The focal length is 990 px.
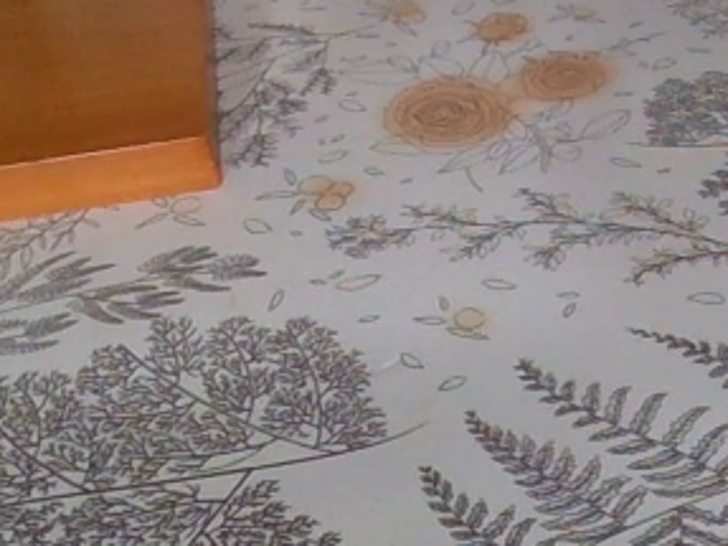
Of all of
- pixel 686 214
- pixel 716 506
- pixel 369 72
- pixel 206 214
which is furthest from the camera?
pixel 369 72

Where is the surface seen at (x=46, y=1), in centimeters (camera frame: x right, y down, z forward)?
(-10.8, -9.2, 35.9)

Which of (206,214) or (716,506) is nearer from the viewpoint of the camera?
(716,506)

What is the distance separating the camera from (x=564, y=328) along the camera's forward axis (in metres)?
0.23

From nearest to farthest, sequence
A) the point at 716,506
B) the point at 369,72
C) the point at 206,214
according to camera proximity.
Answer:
1. the point at 716,506
2. the point at 206,214
3. the point at 369,72

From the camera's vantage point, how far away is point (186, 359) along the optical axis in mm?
242

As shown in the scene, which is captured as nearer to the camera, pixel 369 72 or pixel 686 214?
pixel 686 214

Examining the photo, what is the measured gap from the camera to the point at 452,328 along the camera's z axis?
0.785ft

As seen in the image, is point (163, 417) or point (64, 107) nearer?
point (163, 417)

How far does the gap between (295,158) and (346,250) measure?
0.05 metres

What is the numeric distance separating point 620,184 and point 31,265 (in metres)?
0.16

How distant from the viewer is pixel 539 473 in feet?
0.67

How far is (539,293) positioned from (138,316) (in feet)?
0.33

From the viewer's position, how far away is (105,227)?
0.937ft

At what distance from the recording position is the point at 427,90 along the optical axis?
323 millimetres

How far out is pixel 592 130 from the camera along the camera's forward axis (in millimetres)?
297

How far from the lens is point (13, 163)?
285mm

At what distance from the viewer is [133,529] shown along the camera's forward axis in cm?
20.6

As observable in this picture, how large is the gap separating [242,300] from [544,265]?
0.255 ft

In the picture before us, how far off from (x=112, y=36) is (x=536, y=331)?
181mm

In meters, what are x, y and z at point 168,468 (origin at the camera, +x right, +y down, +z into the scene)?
(-0.042, 0.043, 0.217)

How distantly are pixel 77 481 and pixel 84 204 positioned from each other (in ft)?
0.33

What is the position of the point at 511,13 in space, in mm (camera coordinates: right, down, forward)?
(53, -91, 357)
